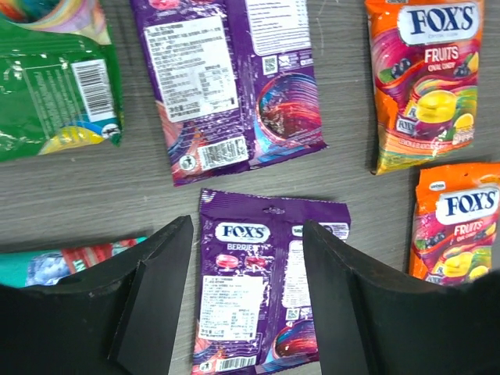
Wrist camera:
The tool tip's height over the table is 10.6cm.
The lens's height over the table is 23.9cm.
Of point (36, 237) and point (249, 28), point (249, 28) is higher.
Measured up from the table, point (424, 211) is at 1.7cm.
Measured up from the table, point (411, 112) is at 2.2cm.
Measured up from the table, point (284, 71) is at 2.5cm.
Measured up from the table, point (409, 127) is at 2.1cm.
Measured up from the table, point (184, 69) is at 2.6cm.
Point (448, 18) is 2.3cm above the table.
